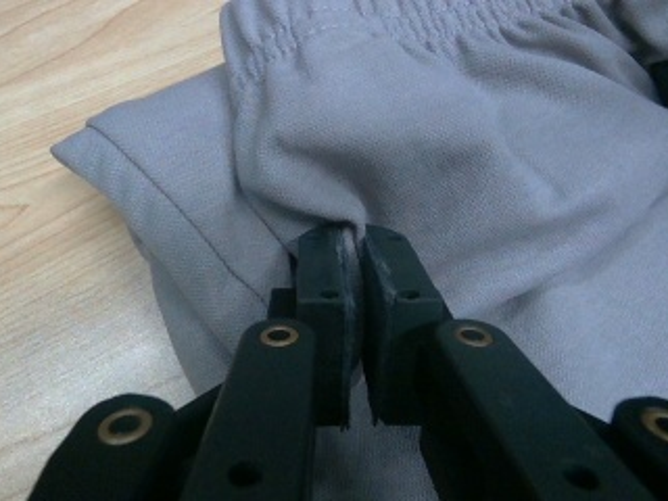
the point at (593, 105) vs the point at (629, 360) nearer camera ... The point at (629, 360).
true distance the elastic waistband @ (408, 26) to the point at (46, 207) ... 0.112 m.
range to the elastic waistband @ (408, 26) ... 0.121 m.
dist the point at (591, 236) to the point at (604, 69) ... 0.054 m.
